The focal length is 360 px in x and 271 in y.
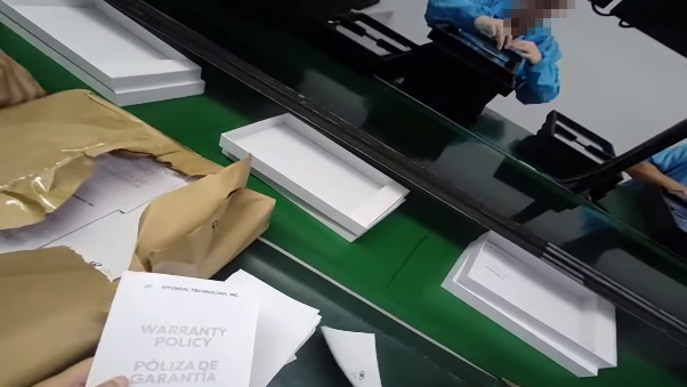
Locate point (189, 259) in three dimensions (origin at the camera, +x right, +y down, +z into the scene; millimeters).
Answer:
(-144, 83, 320)

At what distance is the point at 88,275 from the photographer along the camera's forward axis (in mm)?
316

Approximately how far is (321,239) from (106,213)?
0.34 m

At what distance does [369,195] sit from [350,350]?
0.34 metres

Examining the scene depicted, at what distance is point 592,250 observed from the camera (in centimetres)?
168.1

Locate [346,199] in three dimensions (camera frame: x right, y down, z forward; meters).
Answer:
(0.004, 0.016, 0.602)

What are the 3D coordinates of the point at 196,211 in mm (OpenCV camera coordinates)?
(-138, 23, 331)

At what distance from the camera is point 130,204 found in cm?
41.6

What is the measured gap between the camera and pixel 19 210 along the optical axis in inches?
12.01

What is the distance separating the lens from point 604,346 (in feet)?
1.89

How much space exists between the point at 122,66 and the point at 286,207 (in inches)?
16.13

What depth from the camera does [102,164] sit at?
446mm

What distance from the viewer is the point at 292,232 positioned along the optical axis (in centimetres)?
62.6

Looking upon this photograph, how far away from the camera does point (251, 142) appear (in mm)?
648

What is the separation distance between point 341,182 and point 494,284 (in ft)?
1.17

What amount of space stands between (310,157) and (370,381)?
49.3 centimetres

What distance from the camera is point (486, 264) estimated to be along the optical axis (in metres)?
0.64
